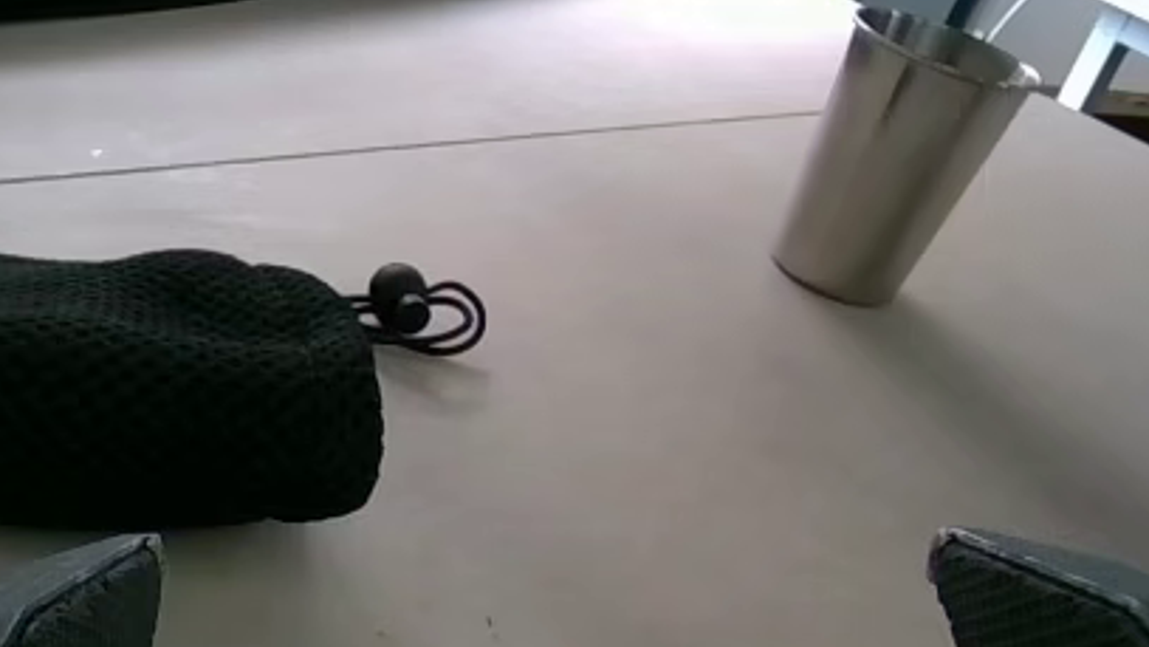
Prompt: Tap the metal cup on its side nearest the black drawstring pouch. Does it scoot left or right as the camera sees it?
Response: right

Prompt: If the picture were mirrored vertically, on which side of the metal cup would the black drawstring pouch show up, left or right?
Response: left

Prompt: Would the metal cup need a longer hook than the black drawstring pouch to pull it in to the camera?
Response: yes

